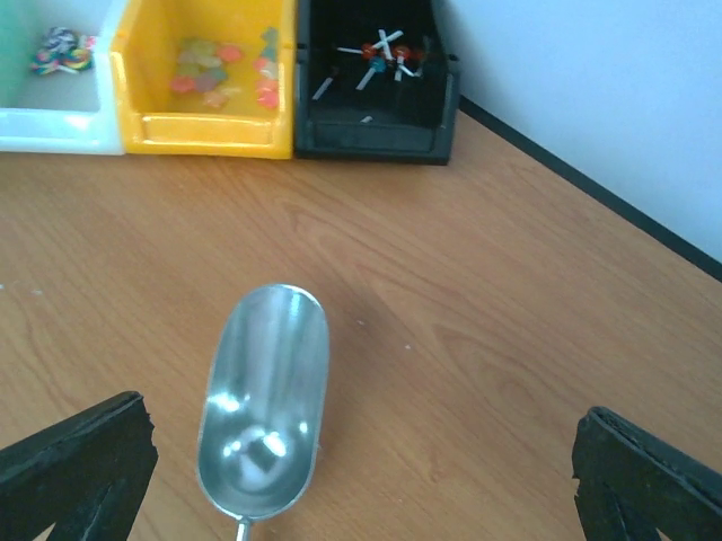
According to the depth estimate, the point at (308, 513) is 24.0 centimeters from the camera.
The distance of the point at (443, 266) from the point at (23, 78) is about 38.5 centimeters.
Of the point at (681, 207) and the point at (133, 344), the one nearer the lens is the point at (133, 344).
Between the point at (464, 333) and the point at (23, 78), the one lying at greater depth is the point at (23, 78).
